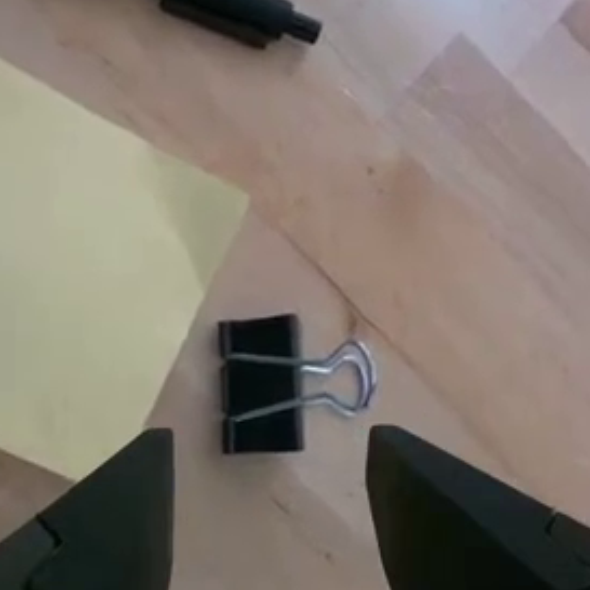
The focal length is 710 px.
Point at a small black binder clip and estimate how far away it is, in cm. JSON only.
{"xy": [269, 400], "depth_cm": 16.8}
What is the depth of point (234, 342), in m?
0.17
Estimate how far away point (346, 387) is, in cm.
18.3
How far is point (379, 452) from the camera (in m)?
0.10
